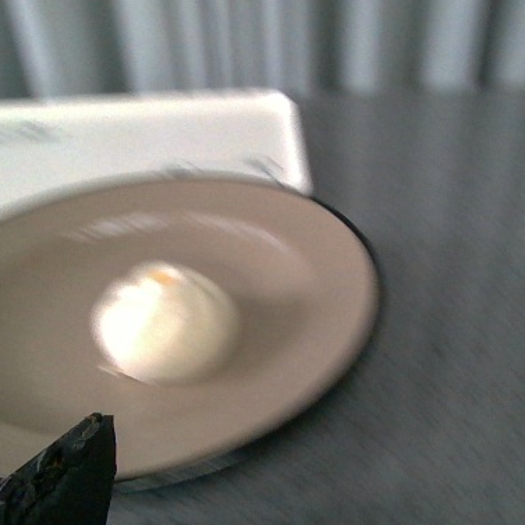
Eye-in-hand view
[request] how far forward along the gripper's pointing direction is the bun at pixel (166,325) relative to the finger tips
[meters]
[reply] The bun at pixel (166,325): 0.108m.
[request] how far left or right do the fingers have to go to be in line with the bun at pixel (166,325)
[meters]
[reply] It comes to 0.054m left.
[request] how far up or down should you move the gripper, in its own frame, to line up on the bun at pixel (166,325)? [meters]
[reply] Move the gripper 0.045m down.
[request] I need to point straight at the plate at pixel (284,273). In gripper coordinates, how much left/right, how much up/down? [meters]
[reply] Move 0.009m left and 0.053m down.
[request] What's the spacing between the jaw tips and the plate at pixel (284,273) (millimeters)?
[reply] approx 178mm
